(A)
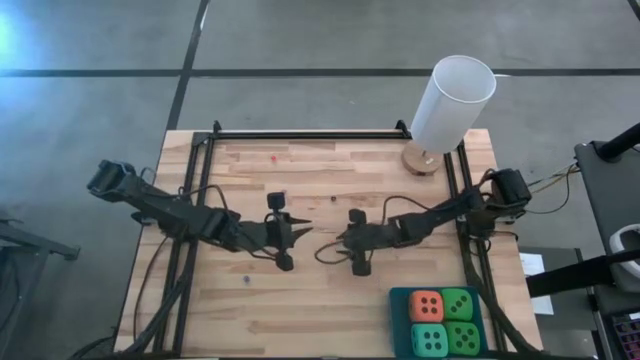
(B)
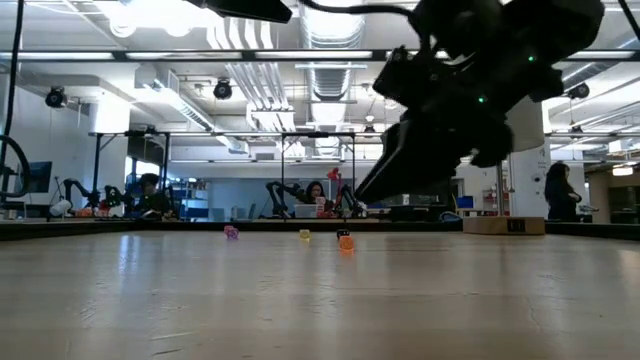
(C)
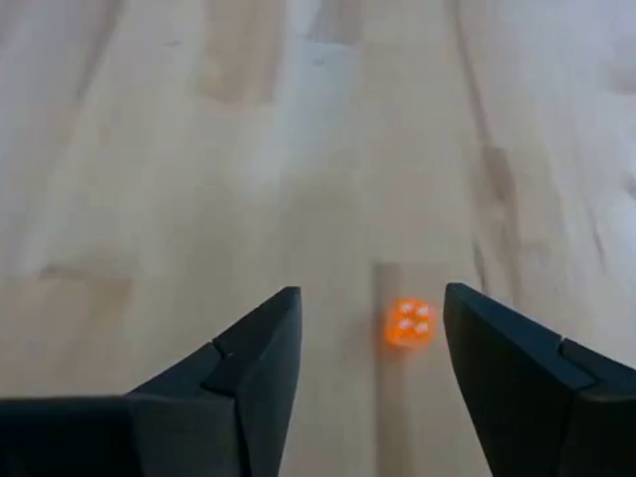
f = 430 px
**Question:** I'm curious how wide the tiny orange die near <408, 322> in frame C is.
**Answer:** 18 mm

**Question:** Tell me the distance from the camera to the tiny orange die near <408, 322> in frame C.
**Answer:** 153 mm

